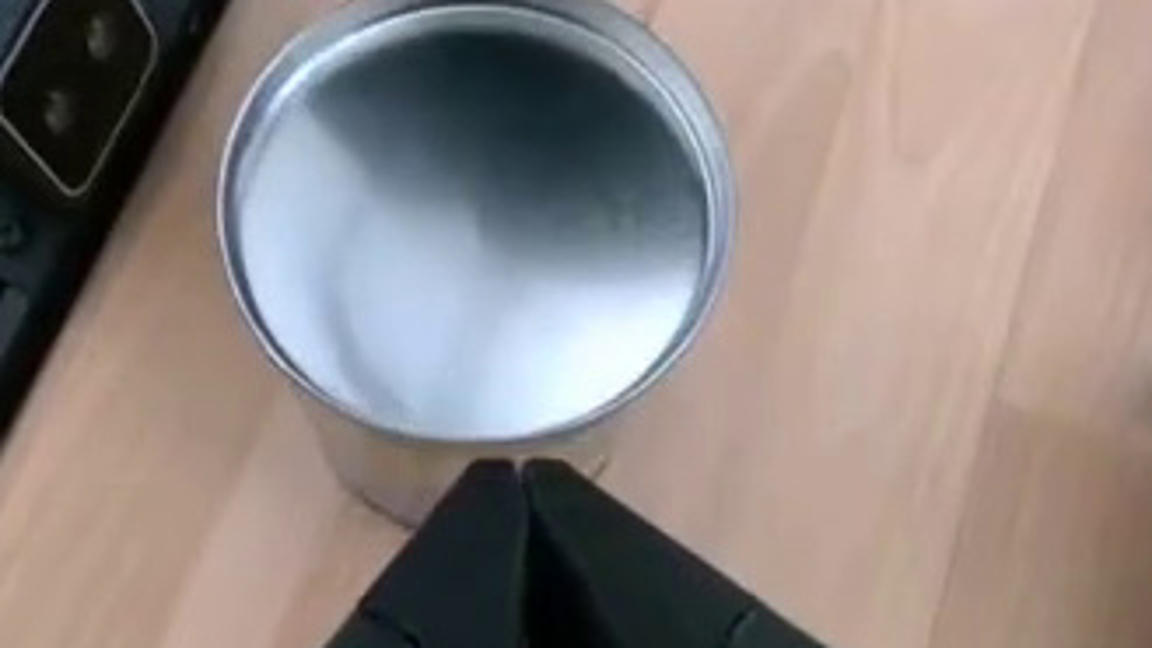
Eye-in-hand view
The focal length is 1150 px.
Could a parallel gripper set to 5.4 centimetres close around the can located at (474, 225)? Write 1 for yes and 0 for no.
0
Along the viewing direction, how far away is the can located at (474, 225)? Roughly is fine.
15 centimetres
